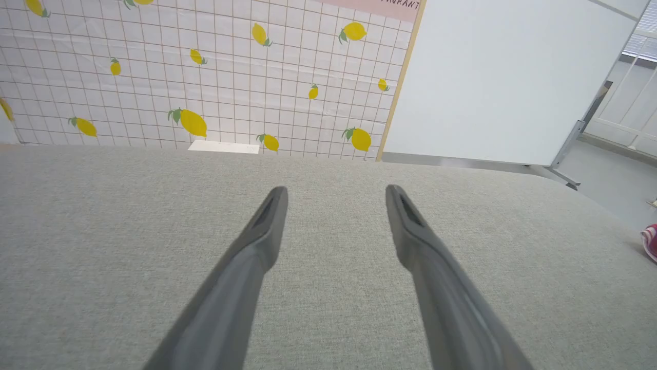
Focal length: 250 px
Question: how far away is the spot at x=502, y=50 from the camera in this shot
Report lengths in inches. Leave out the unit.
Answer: 39.8

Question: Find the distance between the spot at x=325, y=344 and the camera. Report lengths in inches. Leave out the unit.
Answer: 6.8

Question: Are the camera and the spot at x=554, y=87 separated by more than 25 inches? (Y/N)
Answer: Y

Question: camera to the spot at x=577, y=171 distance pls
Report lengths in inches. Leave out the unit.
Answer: 60.2

